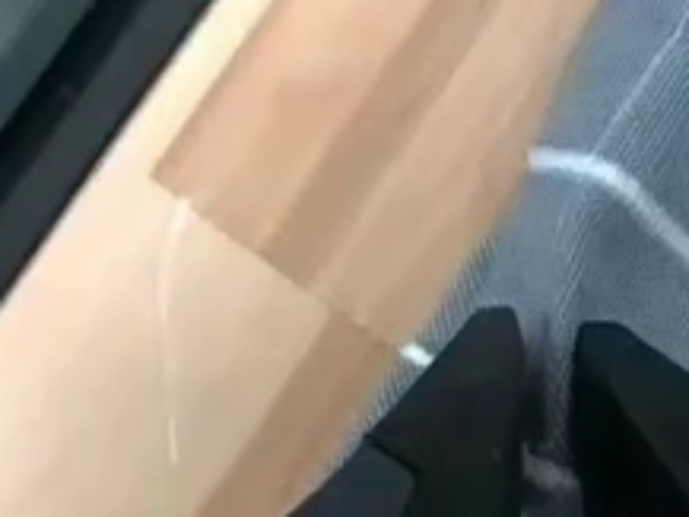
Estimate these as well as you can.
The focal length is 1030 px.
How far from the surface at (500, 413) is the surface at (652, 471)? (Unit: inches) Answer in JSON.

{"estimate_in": 0.5}

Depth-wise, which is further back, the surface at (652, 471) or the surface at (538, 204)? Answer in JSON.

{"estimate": "surface at (538, 204)"}

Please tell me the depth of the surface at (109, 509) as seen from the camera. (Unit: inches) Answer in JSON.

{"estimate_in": 5.2}

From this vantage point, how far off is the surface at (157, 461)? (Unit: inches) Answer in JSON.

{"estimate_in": 5.2}

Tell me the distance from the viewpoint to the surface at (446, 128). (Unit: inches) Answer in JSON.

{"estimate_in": 5.0}

